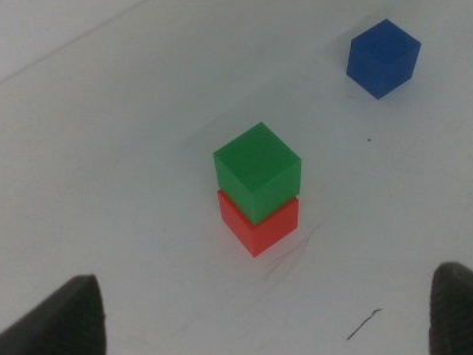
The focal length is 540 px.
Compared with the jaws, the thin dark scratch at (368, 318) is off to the right.
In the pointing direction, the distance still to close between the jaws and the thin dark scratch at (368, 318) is 0.27 meters.
